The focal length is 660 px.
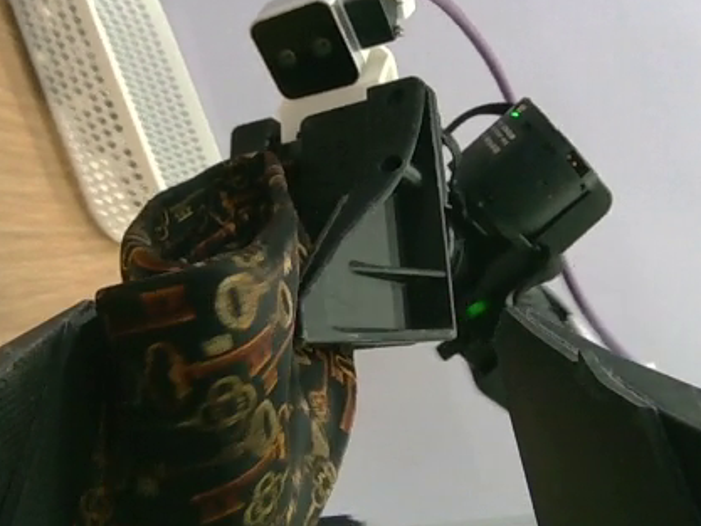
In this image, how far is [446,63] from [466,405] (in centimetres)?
41.1

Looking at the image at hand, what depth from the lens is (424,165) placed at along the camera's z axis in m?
0.25

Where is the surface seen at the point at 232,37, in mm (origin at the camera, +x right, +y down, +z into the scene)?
(-146, -279, 804)

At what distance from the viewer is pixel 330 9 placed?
27.0 cm

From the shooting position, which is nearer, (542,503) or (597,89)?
(542,503)

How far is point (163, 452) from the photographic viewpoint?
4.86 inches

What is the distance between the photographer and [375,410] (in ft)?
2.68

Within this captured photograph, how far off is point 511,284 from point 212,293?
0.836 ft

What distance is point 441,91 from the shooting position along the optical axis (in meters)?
0.79

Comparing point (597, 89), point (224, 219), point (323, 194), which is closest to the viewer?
point (224, 219)

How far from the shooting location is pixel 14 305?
1.486 feet

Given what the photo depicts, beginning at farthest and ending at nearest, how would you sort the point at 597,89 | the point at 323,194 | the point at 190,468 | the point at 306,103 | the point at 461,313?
the point at 597,89
the point at 461,313
the point at 306,103
the point at 323,194
the point at 190,468

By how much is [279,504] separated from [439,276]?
4.87 inches

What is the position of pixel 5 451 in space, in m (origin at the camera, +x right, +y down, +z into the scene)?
(-0.052, 0.028, 0.097)

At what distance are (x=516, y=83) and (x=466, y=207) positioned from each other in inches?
19.65

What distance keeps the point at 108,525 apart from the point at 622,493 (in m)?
0.09

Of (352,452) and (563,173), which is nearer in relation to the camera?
(563,173)

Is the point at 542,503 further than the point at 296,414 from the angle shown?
No

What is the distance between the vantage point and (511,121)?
325 millimetres

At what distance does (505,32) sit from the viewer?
0.77m

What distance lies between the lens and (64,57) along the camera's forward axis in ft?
1.91

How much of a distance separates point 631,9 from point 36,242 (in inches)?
26.69

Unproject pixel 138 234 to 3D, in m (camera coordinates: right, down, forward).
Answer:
(-0.060, -0.008, 0.184)
